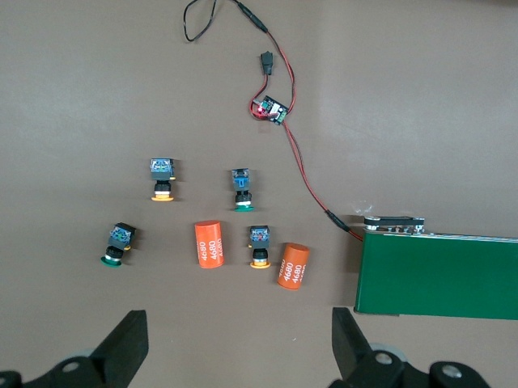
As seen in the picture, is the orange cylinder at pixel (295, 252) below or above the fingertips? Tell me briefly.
The orange cylinder at pixel (295, 252) appears above the fingertips in the picture.
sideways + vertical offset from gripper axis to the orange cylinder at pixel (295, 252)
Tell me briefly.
Move the gripper 7.3 centimeters right and 7.6 centimeters down.
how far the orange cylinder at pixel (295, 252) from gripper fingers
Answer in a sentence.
The Euclidean distance from the gripper fingertips to the orange cylinder at pixel (295, 252) is 42.4 centimeters.
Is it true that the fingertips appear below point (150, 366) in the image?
No.
